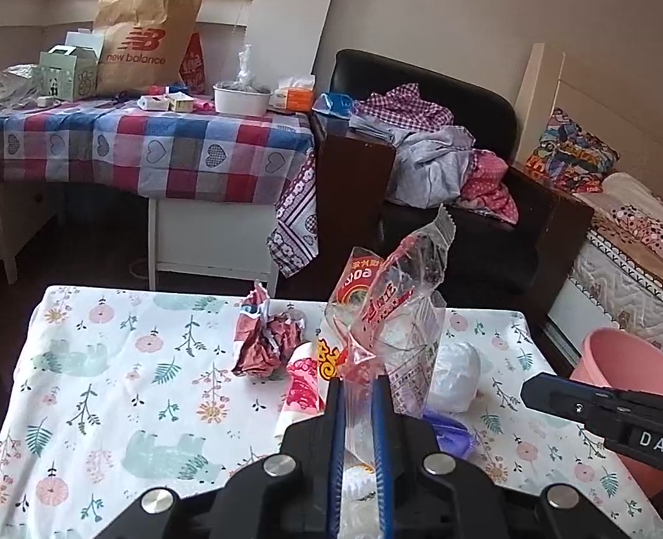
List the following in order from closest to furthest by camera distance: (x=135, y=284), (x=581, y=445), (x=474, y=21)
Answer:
(x=581, y=445) < (x=135, y=284) < (x=474, y=21)

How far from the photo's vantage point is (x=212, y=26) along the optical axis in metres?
1.332

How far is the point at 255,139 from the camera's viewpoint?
35.57 inches

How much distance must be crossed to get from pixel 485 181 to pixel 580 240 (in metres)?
0.383

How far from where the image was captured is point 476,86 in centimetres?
147.3

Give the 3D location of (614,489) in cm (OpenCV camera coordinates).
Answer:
(24.3, 18.9, 23.9)

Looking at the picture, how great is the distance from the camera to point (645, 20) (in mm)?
1348

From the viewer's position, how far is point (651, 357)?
1.335ft

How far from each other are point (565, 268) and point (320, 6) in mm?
1289

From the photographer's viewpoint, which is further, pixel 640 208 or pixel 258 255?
pixel 640 208

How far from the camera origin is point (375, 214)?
0.995 m

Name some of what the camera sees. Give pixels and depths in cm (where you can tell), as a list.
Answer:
- floral desk (104, 401): 24.2 cm
- clear snack wrapper (396, 322)

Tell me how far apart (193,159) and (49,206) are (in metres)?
0.758

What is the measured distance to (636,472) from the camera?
0.274m

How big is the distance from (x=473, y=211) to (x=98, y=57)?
4.297ft

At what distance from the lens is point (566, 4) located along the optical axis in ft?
4.411

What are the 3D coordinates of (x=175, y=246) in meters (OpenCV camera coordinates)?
(-0.437, -0.066, 1.056)

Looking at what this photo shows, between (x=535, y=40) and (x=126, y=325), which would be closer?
(x=126, y=325)
